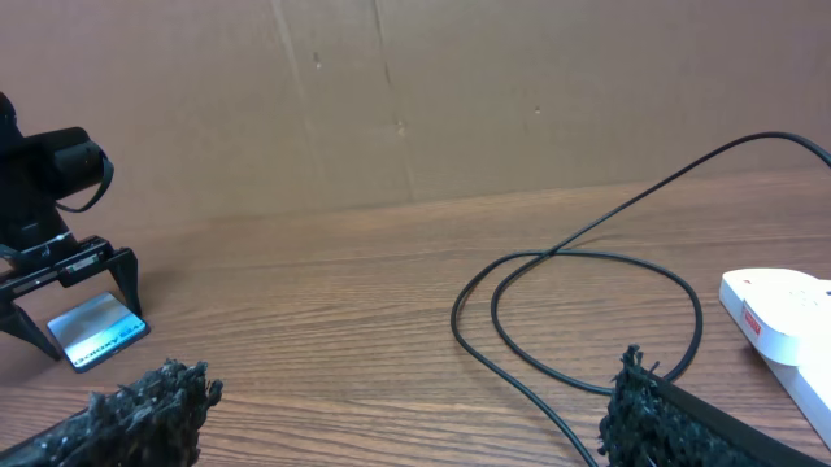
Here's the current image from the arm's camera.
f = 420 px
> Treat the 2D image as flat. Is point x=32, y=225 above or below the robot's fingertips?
Above.
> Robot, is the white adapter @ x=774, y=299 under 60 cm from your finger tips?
Yes.
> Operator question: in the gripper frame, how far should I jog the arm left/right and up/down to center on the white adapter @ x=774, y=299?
Right by 23.3 cm, then down by 8.0 cm.
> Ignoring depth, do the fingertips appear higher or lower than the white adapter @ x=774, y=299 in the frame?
Lower.
